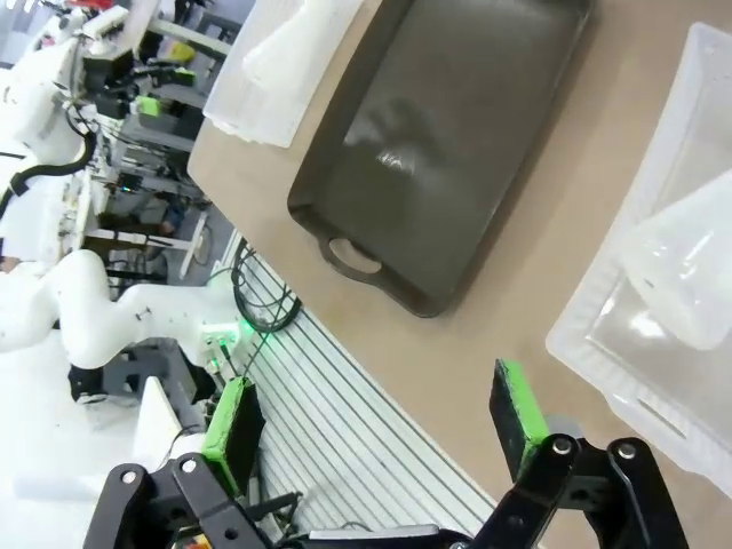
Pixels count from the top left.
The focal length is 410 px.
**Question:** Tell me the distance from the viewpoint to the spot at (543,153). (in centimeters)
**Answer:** around 35 cm

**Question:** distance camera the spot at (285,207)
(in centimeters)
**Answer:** around 59 cm

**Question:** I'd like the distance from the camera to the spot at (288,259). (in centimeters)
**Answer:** around 58 cm

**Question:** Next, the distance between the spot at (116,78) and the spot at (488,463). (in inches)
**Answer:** around 26 in

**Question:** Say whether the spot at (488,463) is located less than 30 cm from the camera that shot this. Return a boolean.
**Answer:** false

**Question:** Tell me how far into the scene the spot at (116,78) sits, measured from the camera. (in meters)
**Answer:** around 0.46 m

